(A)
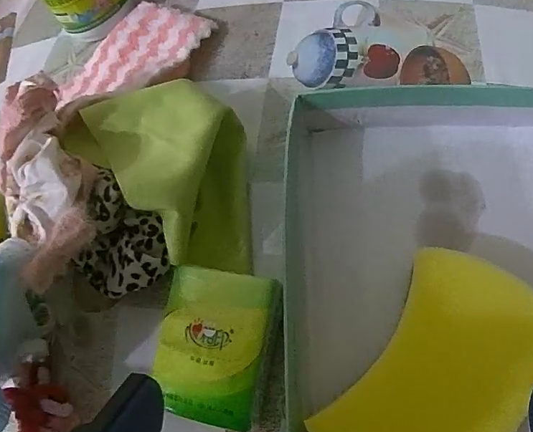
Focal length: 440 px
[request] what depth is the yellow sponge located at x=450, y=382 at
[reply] Maybe 13.8 cm.
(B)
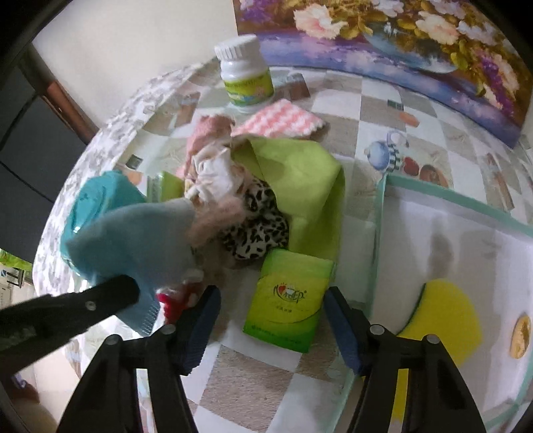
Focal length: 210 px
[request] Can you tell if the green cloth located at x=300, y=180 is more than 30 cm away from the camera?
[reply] no
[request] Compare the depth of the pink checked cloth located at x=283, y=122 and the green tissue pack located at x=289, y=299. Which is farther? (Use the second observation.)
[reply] The farther one is the pink checked cloth.
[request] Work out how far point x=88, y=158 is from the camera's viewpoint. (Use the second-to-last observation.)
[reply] Depth: 19.7 cm.
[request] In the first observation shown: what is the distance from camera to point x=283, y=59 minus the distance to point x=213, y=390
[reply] 8.4 cm behind.
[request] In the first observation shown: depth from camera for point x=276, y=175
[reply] Looks like 22.0 cm.
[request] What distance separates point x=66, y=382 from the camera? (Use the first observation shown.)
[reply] It's about 20.4 cm away.
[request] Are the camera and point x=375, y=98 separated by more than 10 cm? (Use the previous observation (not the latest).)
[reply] yes
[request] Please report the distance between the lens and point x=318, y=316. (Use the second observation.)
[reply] Estimated at 11.6 cm.
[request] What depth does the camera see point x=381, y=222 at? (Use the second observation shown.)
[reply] I'd say 12.7 cm.
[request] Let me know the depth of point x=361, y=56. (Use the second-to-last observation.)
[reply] Estimated at 23.8 cm.
